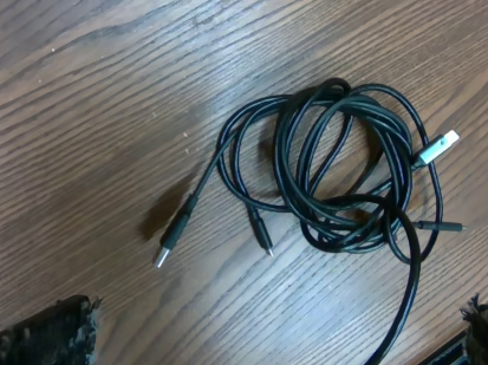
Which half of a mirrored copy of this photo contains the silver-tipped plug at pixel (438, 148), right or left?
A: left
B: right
A
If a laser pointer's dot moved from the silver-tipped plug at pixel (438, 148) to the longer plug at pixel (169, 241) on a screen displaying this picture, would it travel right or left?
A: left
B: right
A
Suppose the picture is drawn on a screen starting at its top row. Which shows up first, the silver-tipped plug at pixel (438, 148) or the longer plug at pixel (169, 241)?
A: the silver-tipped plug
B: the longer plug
A
